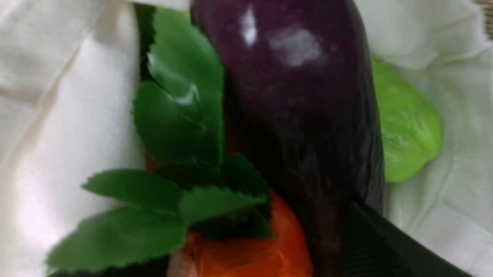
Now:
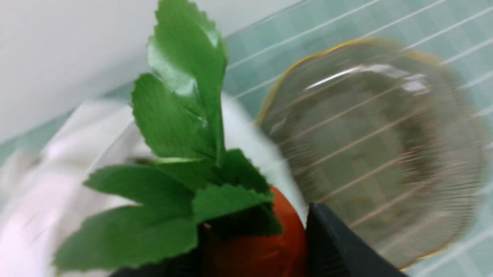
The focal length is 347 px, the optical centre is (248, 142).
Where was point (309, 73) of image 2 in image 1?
out of view
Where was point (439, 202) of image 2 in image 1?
out of view
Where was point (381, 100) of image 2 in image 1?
out of view
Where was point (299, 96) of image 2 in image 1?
out of view
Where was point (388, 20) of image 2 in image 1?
out of view
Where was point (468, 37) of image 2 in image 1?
out of view
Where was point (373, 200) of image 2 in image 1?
out of view
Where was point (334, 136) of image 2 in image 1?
out of view
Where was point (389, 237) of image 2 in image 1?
out of view
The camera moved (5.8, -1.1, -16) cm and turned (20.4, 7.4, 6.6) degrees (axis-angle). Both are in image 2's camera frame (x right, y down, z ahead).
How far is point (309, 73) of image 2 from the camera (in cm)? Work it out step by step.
In image 1: out of view, so can't triangulate
Depth ≈ 42.0 cm
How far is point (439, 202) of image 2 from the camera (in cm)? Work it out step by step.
In image 1: out of view, so can't triangulate
Depth ≈ 40.4 cm
